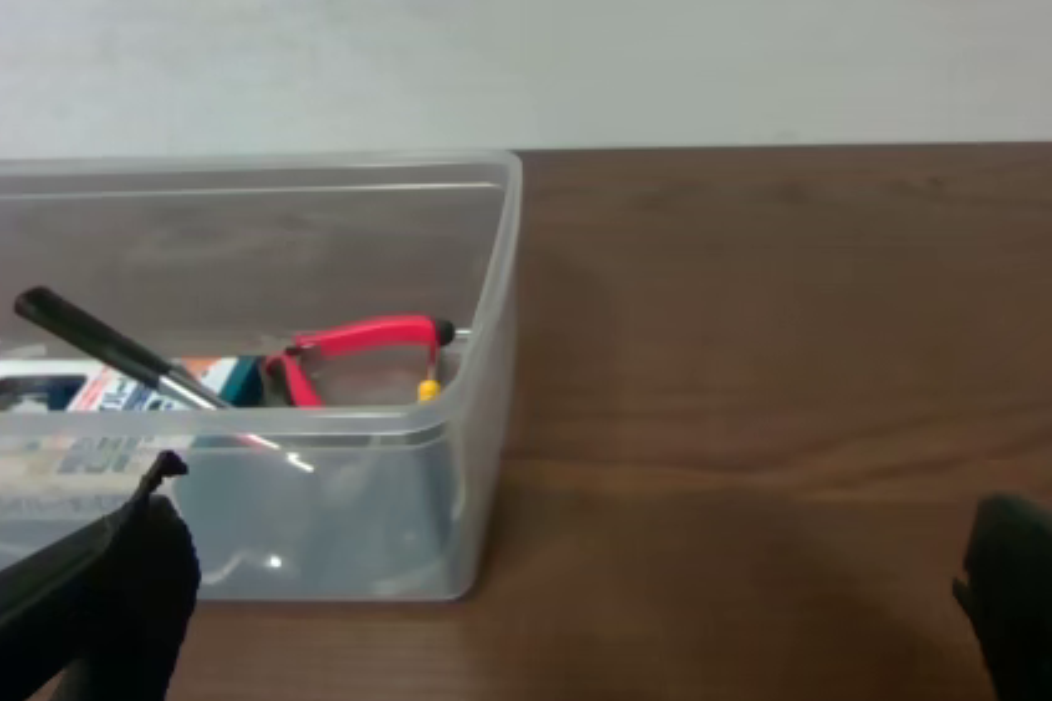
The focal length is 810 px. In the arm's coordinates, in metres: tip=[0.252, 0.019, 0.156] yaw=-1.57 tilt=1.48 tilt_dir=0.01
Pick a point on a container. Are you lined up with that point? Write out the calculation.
Container: at (217, 254)
Spot straight below the gripper: below the picture
Error right in the picture ≈ -0.192 m
Error up in the picture ≈ 0.291 m
Picture right, in the arm's axes = (cos(yaw), sin(yaw)) = (cos(-1.57), sin(-1.57)) = (0.001, -1.000)
Picture up, in the arm's axes = (-sin(yaw), cos(yaw)) = (1.000, 0.001)
Move = error right · picture right + error up · picture up = -0.192 · (0.001, -1.000) + 0.291 · (1.000, 0.001) = (0.291, 0.192) m
Goal = tip + move = (0.252, 0.019) + (0.291, 0.192) = (0.543, 0.211) m
Length of the move = √(0.291² + 0.192²) = 0.349 m
Lined up (within 0.02 m)? 0.349 ≥ 0.02, so no
